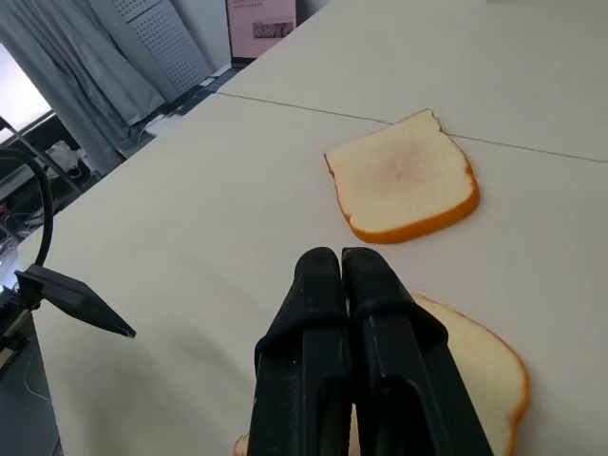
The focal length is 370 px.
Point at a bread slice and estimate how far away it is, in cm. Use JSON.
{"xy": [406, 184], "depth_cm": 29.7}
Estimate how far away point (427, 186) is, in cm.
28.6
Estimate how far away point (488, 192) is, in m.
0.276
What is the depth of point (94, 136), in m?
1.295
